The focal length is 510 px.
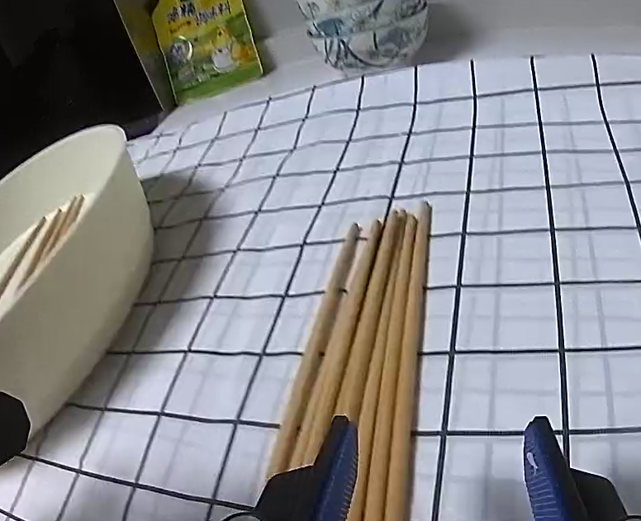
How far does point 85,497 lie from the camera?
22.0 centimetres

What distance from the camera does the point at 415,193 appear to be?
0.306 m

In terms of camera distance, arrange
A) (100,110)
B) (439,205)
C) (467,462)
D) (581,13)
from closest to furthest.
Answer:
(467,462)
(439,205)
(581,13)
(100,110)

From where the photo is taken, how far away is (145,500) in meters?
0.207

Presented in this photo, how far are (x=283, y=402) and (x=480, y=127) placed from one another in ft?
0.778

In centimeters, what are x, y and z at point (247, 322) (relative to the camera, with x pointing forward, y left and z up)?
(27.1, 4.0, -3.2)

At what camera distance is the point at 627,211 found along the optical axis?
23.6cm

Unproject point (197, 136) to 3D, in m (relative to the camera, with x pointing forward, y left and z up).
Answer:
(0.480, 0.124, 0.121)

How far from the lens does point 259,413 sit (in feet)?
0.732

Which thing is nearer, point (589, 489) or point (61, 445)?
point (589, 489)

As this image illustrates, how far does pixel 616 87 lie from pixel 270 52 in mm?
412

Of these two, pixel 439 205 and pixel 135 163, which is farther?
pixel 135 163

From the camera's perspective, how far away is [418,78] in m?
0.391

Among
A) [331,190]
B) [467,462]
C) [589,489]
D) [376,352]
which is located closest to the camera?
[589,489]

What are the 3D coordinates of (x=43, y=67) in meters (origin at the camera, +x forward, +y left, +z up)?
(0.594, 0.397, 0.270)

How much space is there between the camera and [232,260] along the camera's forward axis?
0.317 meters

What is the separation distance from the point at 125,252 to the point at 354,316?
0.153 meters

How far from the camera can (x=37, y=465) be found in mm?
250

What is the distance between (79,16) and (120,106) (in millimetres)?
139

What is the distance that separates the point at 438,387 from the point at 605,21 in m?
0.469

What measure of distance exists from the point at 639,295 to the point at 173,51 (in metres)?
0.592

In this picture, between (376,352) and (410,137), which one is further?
(410,137)

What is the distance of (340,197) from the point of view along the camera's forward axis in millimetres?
329
